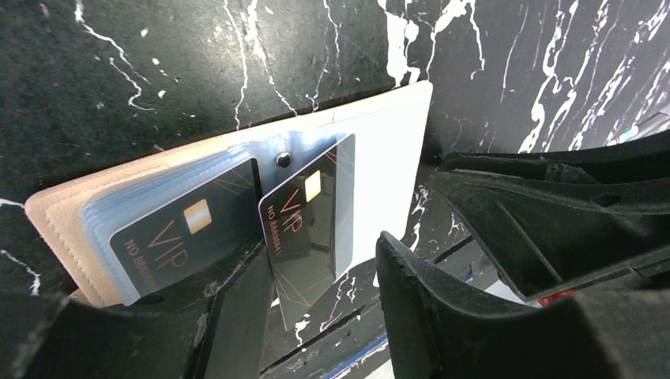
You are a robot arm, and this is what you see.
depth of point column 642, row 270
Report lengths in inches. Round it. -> Maybe 5 inches.
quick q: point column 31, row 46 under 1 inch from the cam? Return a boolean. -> false
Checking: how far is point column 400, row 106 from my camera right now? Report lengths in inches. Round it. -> I'd say 6 inches.
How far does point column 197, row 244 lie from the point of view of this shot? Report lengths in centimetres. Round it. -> I'd say 12 centimetres.
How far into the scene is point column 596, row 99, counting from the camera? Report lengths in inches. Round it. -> It's 12 inches away.
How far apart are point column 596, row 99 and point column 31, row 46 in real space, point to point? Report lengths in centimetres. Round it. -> Roughly 39 centimetres.
